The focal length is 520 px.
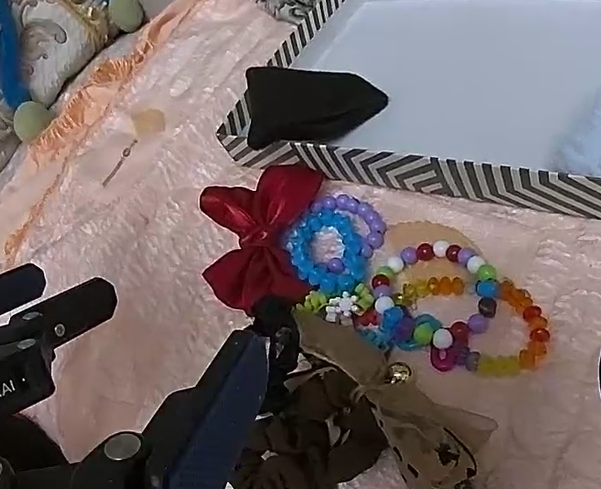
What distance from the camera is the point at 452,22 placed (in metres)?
0.399

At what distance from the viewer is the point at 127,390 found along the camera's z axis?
319 mm

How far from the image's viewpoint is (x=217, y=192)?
1.072 ft

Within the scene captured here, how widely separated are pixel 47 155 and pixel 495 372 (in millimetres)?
594

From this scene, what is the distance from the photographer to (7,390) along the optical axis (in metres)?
0.148

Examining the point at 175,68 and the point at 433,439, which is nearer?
the point at 433,439

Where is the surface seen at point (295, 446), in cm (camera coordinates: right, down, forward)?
(-0.6, 8.9, 21.9)

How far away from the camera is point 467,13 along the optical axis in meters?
0.397

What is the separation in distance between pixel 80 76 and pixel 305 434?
2.546 ft

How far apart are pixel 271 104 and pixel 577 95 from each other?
0.204 metres

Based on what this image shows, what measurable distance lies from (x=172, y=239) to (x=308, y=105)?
5.47 inches

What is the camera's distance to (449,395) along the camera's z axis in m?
0.225

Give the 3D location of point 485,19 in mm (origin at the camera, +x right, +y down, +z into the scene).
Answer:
(148, -188, 383)

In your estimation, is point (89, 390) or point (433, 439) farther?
point (89, 390)

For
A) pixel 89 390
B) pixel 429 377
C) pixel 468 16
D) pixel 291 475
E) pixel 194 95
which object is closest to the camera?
pixel 291 475

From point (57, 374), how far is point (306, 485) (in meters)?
0.237

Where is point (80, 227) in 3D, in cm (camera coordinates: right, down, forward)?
(-19.1, -1.1, 42.1)

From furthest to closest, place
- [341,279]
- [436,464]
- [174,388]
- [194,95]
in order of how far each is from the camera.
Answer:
[194,95] → [174,388] → [341,279] → [436,464]

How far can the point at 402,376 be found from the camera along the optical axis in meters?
0.236

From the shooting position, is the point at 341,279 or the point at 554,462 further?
the point at 341,279

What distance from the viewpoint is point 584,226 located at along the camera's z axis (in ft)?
0.803

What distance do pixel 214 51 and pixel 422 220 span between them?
0.370 m

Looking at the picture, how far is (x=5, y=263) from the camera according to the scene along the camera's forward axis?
1.654ft
